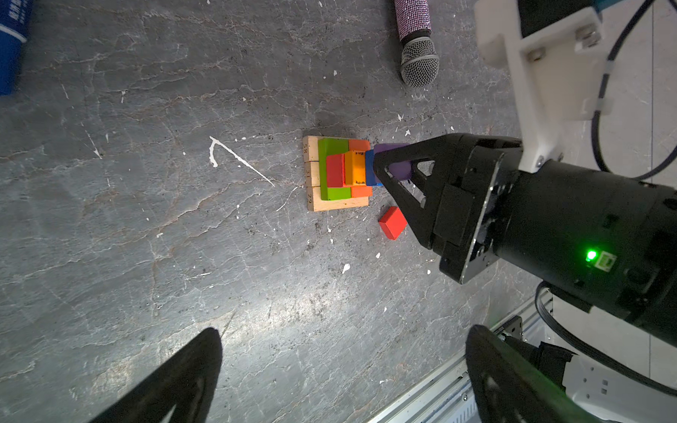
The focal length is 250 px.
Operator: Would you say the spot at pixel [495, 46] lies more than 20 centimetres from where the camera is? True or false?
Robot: false
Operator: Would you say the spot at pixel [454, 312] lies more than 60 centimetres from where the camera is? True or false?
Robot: false
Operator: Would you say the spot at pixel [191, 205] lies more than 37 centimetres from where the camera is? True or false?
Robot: false
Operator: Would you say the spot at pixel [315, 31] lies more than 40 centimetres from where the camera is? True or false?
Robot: false
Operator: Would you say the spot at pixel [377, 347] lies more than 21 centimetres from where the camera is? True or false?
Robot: true
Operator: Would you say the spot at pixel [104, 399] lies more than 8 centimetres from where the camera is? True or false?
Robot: true
